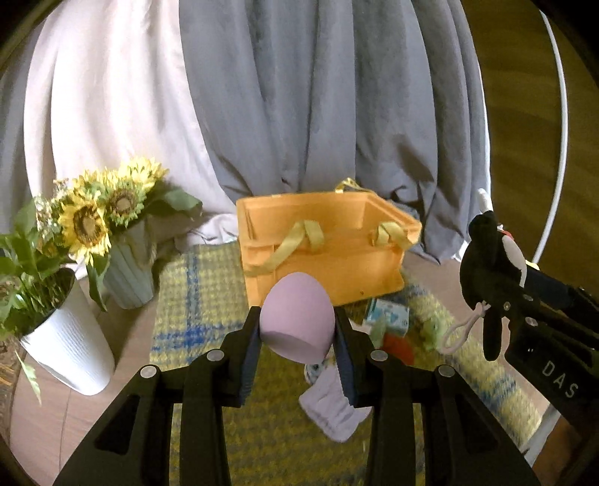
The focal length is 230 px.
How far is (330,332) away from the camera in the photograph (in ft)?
0.34

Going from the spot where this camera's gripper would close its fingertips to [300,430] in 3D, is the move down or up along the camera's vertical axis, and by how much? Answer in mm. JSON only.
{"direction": "down", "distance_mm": 164}

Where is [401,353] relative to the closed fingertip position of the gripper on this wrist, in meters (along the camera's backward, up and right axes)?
(-0.100, -0.081, 0.123)

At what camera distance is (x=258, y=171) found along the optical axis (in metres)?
0.46

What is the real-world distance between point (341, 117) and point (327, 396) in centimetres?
46.8

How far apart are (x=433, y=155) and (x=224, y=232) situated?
0.54 metres

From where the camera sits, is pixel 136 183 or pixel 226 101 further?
pixel 226 101

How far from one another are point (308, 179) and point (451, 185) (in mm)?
335

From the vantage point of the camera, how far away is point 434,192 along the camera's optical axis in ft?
1.58

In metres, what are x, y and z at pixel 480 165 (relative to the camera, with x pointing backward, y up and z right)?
(-0.372, 0.204, 0.421)

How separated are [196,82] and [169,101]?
0.233 ft

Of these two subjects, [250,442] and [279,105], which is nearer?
[250,442]

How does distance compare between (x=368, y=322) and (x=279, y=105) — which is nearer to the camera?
(x=368, y=322)

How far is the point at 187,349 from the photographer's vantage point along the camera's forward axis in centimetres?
29.2

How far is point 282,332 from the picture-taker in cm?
9.5

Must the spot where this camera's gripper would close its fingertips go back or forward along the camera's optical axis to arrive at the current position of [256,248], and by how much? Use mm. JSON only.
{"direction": "forward", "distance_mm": 150}

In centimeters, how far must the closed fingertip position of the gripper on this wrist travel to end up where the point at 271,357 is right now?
19.8

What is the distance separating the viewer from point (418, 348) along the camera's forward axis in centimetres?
29.5

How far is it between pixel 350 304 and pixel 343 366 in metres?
0.31

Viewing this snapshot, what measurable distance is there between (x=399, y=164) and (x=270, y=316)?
0.54m

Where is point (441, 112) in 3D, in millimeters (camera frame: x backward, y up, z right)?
(-358, 311, 319)

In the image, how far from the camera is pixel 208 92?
34.2 centimetres

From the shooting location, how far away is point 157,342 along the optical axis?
29.3cm

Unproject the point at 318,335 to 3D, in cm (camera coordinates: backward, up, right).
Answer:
(-9.7, -3.6, 1.0)

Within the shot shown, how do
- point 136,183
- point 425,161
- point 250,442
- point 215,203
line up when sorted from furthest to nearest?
1. point 215,203
2. point 425,161
3. point 136,183
4. point 250,442

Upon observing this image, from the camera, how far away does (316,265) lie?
32.9cm

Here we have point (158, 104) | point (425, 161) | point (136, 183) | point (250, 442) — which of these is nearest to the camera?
point (250, 442)
